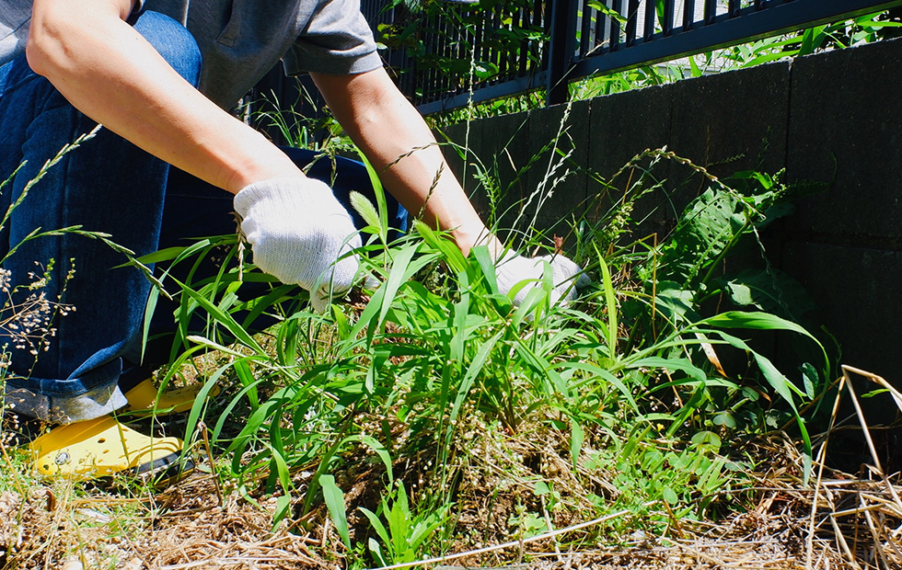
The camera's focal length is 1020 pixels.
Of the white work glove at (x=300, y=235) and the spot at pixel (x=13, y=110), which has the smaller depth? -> the white work glove at (x=300, y=235)
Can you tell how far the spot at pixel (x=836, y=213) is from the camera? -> approx. 110.5 centimeters
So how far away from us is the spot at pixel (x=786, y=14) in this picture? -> approx. 129.3 centimeters
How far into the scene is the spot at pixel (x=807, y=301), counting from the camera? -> approx. 110.4 centimeters
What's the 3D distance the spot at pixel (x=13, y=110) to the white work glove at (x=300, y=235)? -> approx. 43.3 centimeters
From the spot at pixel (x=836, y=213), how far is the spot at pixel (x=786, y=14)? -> approx. 32.6 centimeters
